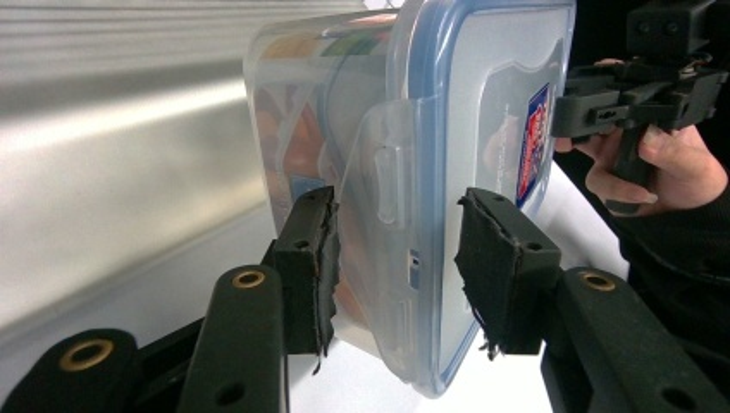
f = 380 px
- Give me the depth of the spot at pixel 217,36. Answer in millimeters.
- About 241 millimeters.
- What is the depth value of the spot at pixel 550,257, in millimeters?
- About 73 millimeters.
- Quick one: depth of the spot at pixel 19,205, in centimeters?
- About 14 centimeters.
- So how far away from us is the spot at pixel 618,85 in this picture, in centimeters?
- About 26 centimeters.
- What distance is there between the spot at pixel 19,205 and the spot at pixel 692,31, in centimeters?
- About 37 centimeters.
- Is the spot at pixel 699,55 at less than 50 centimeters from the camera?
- Yes.
